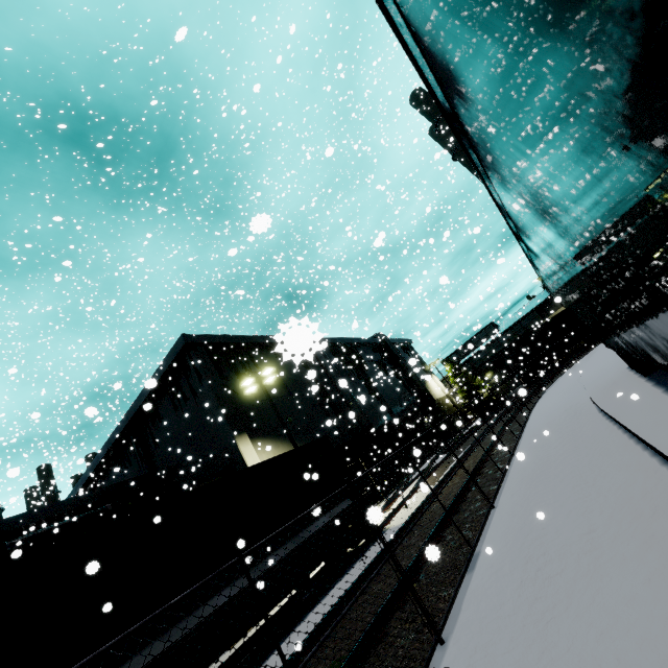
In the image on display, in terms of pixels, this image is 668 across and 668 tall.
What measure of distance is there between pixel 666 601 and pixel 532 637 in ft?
4.67

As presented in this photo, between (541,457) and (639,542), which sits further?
(541,457)

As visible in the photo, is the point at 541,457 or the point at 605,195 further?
the point at 541,457

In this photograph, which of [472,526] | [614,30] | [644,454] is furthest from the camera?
[472,526]

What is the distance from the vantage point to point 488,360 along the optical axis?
52.2 meters

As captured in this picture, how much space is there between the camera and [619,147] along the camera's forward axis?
1060 millimetres

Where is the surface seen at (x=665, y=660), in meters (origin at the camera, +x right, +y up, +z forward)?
(2.68, -2.64, 2.70)

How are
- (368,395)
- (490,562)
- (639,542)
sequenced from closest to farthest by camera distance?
(639,542)
(490,562)
(368,395)

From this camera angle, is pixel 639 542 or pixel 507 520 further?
pixel 507 520

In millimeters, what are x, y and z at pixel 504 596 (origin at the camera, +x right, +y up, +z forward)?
(2307, -3549, 4516)

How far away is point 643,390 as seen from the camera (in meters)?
7.91

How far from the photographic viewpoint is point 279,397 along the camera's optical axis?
85.3 ft

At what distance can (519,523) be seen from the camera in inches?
233

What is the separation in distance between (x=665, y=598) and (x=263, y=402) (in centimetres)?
2297

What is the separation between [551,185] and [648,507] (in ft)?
17.4

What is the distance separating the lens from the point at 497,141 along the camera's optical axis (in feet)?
6.66

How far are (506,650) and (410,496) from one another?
12795 mm

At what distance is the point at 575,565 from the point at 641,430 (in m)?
2.92

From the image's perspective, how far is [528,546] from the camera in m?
5.14

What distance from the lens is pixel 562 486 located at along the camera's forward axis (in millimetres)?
6680

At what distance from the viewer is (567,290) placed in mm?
6371

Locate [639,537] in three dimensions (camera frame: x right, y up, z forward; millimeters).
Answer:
(3870, -2574, 4234)

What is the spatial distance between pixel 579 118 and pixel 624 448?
8494mm
